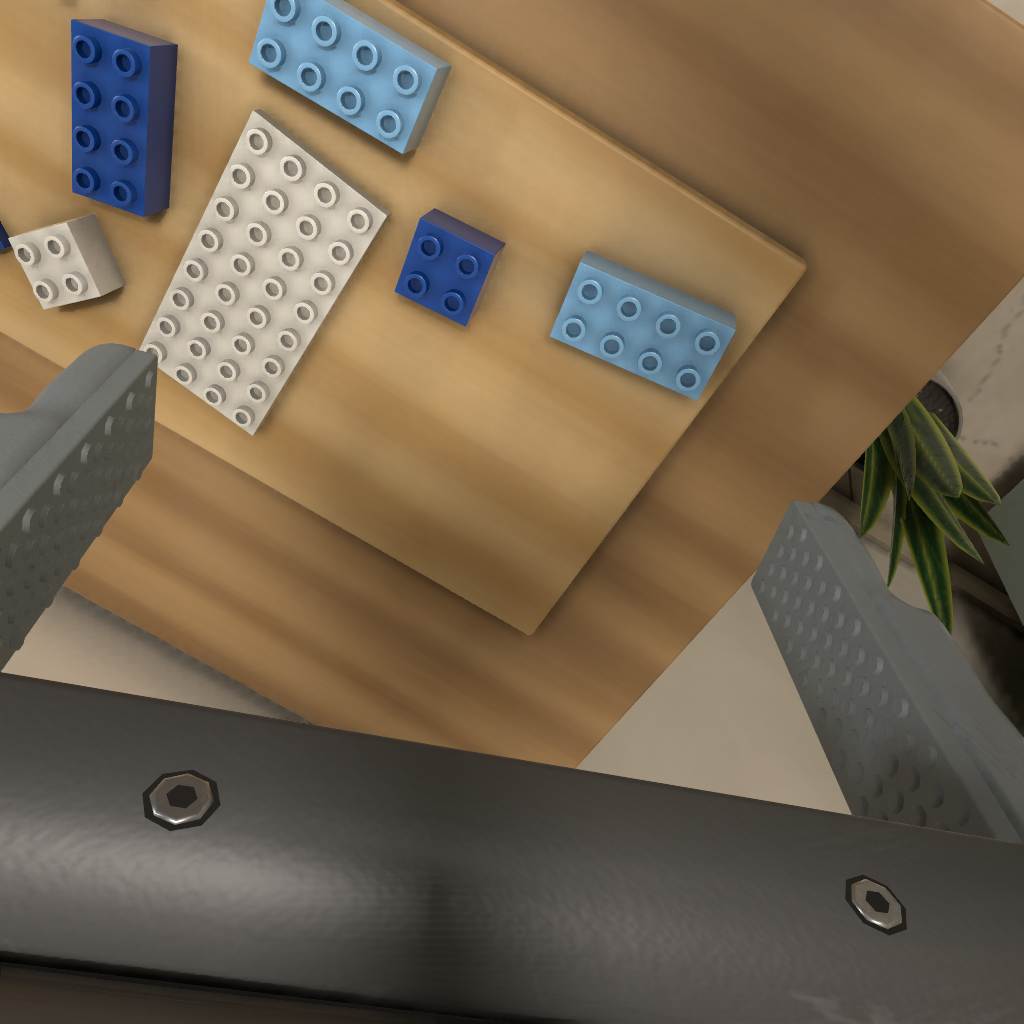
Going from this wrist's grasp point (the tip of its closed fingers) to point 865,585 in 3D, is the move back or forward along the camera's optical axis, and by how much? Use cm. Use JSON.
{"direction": "back", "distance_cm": 1.8}

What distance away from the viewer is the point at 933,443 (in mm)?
917

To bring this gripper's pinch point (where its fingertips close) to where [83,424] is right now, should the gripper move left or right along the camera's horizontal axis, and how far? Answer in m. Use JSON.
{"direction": "left", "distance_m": 0.052}

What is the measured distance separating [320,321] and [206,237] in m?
0.057

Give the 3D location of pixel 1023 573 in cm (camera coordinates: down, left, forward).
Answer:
(7.2, -60.3, 101.5)

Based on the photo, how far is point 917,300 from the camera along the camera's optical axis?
1.091ft

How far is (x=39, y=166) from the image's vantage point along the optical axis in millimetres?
369

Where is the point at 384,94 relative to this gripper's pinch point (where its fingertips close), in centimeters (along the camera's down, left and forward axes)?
(-14.3, 4.0, 15.4)

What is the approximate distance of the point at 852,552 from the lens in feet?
0.466

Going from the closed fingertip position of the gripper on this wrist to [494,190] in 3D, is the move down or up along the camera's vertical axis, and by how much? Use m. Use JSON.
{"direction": "up", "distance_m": 0.119}

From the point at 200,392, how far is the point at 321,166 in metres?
0.124

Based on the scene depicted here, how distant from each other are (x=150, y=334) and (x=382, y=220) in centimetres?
12.8

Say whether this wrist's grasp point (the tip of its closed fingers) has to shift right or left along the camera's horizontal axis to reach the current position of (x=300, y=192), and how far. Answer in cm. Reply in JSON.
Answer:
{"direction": "left", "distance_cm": 7.9}

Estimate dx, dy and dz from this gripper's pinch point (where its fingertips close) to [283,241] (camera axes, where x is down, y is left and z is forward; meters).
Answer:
(-0.106, 0.089, 0.203)

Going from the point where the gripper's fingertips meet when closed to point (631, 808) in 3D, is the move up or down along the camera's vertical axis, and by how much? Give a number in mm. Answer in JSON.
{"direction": "down", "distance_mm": 29}

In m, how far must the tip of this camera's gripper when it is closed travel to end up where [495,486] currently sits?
0.247

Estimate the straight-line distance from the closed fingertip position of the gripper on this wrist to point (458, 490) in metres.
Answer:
0.254

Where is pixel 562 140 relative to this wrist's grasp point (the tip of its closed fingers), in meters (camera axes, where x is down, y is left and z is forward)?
(-0.132, -0.024, 0.167)

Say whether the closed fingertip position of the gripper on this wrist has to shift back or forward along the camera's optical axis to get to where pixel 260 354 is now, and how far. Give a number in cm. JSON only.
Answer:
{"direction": "forward", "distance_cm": 23.2}

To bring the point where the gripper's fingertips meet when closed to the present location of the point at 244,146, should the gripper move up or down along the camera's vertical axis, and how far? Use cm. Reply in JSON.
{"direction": "up", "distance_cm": 13.8}
